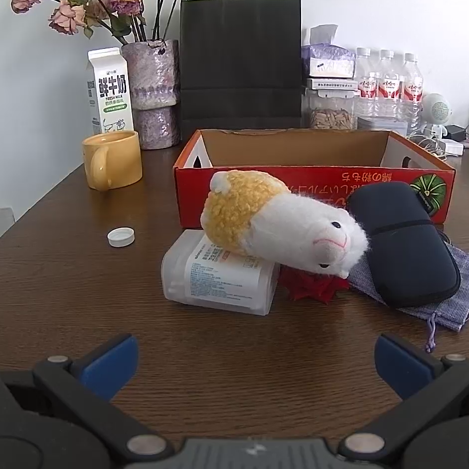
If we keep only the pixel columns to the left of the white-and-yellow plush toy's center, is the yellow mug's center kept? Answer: Yes.
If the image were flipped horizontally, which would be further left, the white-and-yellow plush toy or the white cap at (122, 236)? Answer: The white-and-yellow plush toy.
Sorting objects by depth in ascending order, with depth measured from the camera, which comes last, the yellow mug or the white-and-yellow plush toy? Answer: The yellow mug.
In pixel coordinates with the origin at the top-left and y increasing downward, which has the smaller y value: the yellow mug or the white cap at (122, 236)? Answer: The yellow mug.
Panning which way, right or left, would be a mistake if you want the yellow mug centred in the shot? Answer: Right.
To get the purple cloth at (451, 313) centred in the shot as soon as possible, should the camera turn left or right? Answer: Right.
